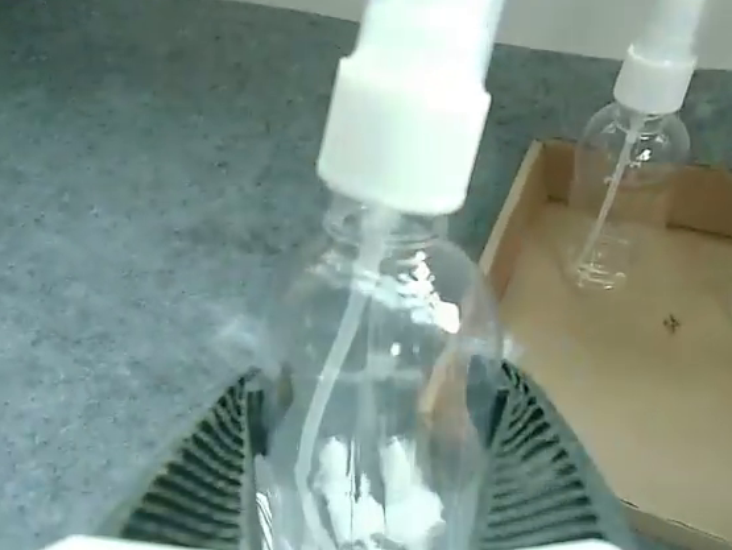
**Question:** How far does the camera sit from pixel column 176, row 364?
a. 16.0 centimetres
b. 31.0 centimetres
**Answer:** b

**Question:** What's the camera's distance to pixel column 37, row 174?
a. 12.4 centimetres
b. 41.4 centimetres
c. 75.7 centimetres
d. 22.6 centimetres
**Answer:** b

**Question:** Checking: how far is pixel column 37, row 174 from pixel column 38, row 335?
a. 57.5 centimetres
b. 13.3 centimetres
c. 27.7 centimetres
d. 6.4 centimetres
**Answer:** b

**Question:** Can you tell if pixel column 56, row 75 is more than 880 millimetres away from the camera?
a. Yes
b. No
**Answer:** b

